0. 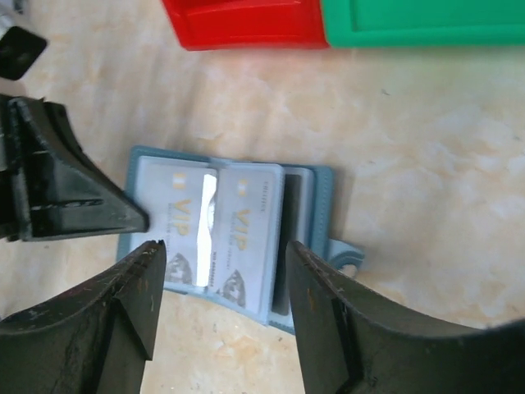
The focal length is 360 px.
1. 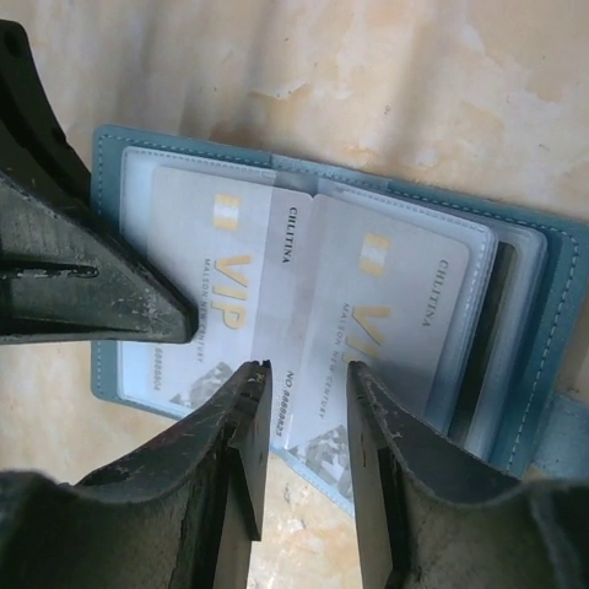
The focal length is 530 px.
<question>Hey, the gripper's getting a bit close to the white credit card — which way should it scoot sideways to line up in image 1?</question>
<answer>Right.</answer>
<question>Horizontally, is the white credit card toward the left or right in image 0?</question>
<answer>Left.</answer>
